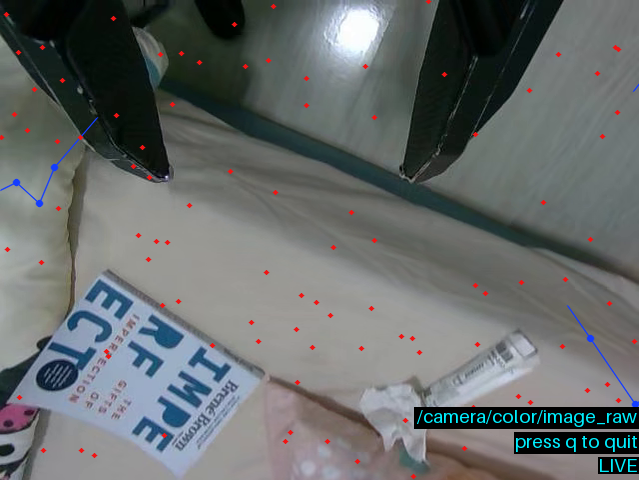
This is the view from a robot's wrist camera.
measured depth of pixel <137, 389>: 44.0 cm.
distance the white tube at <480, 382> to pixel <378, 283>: 14.7 cm.
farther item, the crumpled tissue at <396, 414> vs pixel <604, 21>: Pixel <604, 21>.
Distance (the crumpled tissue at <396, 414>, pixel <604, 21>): 68.8 cm.
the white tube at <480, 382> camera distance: 40.2 cm.
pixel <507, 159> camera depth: 76.0 cm.
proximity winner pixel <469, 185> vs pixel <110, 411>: Pixel <110, 411>.
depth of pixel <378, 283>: 39.0 cm.
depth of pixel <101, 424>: 44.2 cm.
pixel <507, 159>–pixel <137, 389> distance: 72.1 cm.
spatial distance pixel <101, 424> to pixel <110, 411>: 1.9 cm.
